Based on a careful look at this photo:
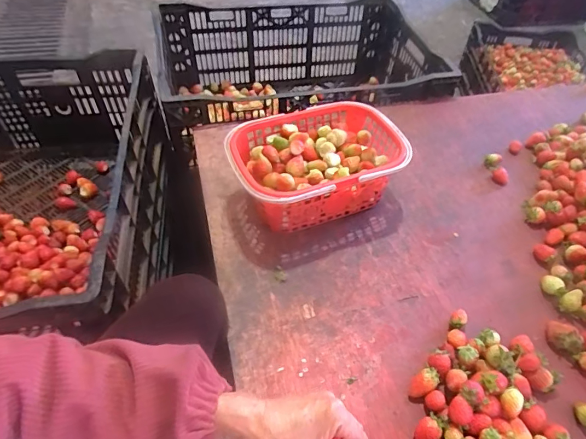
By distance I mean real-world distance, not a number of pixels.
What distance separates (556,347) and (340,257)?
289 millimetres

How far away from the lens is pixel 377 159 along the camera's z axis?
58.8cm

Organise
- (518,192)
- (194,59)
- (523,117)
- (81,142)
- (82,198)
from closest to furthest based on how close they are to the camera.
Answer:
(518,192)
(523,117)
(82,198)
(81,142)
(194,59)

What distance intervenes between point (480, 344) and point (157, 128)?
74.9 centimetres

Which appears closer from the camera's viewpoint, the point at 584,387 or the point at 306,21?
the point at 584,387

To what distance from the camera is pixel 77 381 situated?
0.324 metres

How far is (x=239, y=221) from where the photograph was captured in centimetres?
61.0

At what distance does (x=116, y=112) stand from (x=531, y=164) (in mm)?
837

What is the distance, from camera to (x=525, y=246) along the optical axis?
58.6 centimetres

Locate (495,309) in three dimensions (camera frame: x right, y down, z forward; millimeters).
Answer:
(264, 118, 515)

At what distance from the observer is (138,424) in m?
0.316

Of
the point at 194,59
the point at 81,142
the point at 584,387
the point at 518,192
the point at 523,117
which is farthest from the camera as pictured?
the point at 194,59

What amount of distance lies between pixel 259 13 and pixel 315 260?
0.685m

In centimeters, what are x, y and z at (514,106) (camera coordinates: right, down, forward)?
(43.7, -22.3, 79.2)

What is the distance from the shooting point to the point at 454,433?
0.399m

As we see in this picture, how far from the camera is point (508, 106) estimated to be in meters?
0.789

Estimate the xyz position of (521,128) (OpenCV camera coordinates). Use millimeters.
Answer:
(427, -171, 750)

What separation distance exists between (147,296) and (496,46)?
1.467 m

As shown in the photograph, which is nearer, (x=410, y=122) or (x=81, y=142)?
(x=410, y=122)

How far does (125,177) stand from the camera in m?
0.668

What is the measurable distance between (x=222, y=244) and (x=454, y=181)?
0.395 meters

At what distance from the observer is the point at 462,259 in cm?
56.5

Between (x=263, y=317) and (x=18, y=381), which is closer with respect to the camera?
(x=18, y=381)
